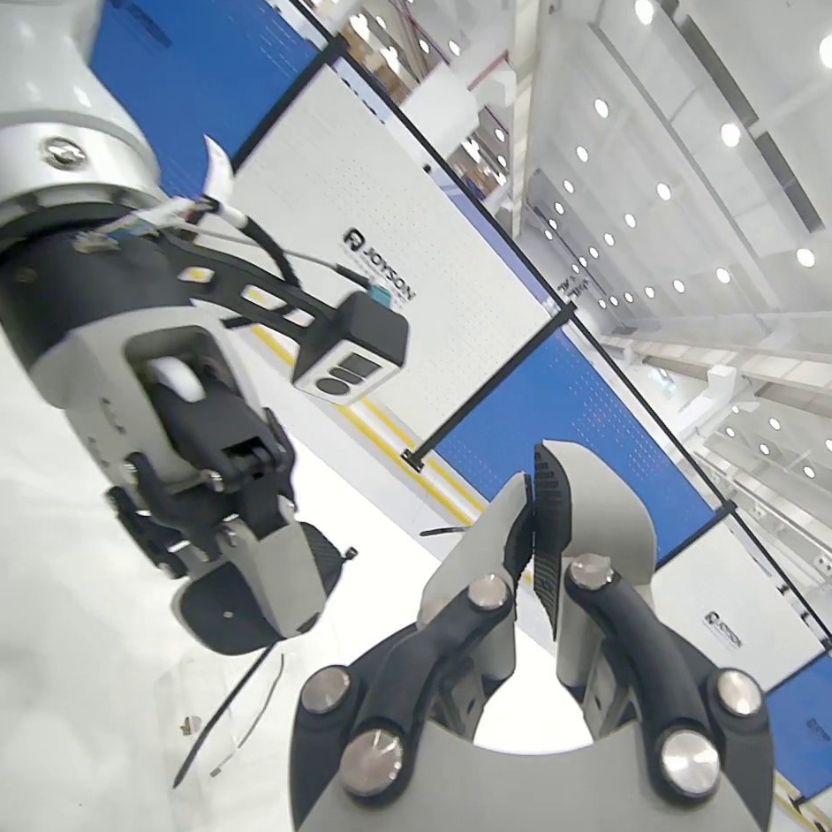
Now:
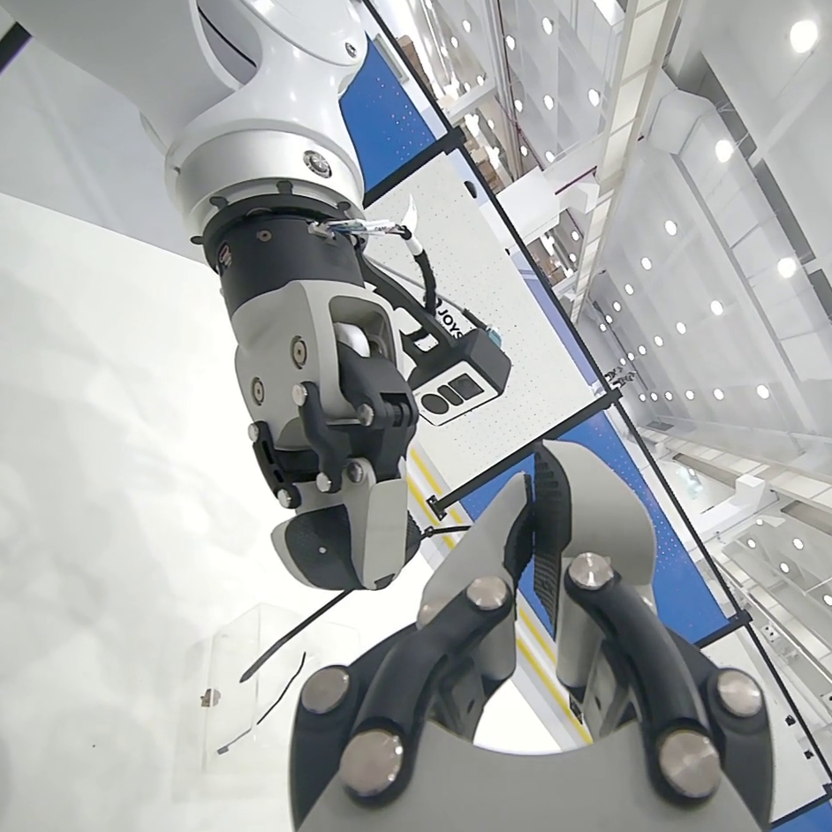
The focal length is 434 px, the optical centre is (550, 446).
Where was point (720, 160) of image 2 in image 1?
[642, 22]
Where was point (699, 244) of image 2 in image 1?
[635, 122]
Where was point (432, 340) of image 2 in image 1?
[305, 315]
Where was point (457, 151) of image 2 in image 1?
[343, 62]
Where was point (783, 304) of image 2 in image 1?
[732, 176]
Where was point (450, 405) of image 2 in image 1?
[349, 385]
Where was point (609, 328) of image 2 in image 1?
[555, 234]
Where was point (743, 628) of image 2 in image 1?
[729, 516]
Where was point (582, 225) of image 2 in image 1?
[505, 122]
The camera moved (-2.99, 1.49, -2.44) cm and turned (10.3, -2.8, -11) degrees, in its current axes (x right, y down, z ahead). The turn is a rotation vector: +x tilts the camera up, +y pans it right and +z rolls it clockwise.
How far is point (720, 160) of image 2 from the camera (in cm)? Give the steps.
Match in image 1: (642, 22)
Lens distortion: too large to triangulate
Depth ≈ 415.4 cm
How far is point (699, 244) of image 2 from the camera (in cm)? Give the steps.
Match in image 1: (635, 122)
Lens distortion: too large to triangulate
Depth ≈ 514.2 cm
